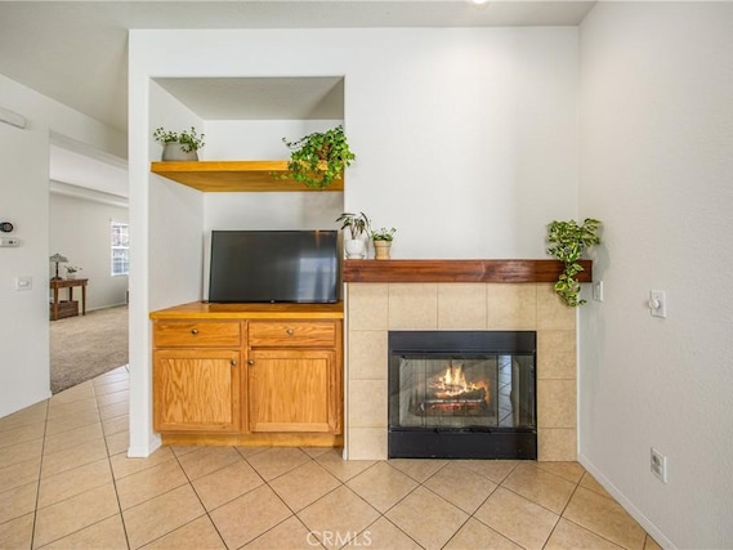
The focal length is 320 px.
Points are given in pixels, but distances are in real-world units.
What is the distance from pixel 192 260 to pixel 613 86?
3.01m

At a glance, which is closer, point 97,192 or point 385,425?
point 385,425

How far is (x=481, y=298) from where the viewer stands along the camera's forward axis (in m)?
1.99

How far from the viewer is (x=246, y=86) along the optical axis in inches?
87.4

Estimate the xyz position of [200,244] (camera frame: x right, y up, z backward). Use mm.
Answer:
(-1379, 256, -2696)

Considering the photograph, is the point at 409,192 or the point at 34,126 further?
the point at 34,126

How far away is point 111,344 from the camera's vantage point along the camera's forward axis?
4.70 metres

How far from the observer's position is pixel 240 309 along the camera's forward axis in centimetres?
221

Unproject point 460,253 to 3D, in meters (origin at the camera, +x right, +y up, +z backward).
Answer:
(0.61, 0.14, -2.07)

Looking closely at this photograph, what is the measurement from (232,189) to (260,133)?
1.76 ft

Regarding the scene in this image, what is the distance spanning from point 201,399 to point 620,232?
8.67 ft

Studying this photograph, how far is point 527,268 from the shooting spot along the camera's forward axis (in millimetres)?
1922

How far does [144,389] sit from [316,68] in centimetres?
234

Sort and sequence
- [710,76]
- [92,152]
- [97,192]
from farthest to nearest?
1. [97,192]
2. [92,152]
3. [710,76]

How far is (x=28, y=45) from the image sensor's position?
2.26 meters

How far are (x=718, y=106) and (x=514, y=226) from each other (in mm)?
1002

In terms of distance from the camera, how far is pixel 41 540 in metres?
1.47

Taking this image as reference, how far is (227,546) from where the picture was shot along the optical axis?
1413 mm

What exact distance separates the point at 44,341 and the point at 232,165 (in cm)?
261

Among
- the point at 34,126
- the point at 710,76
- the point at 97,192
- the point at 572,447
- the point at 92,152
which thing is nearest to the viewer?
the point at 710,76

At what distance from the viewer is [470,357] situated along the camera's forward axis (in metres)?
2.02

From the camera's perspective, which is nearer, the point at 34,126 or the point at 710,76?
the point at 710,76

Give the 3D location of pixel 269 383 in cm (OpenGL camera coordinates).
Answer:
(-62, -70, -208)
